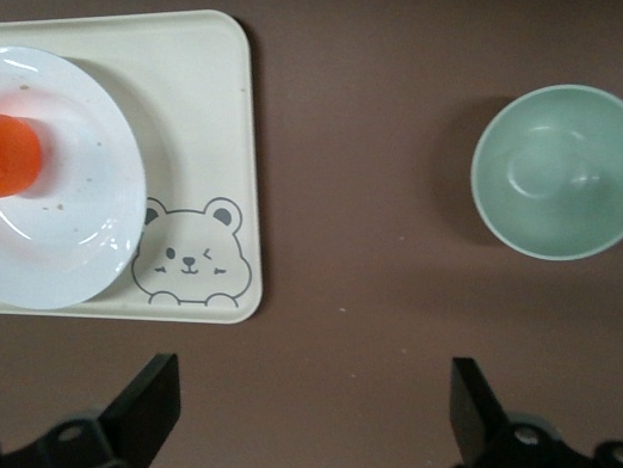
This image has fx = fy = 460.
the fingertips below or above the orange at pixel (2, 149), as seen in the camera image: Below.
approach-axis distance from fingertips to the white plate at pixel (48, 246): 27.6 cm.
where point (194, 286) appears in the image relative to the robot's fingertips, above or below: Above.
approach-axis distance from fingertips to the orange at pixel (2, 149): 22.7 cm.
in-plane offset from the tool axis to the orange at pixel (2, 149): Left: 27.3 cm, up: 7.6 cm.
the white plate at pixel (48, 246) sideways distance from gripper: Left: 27.4 cm.
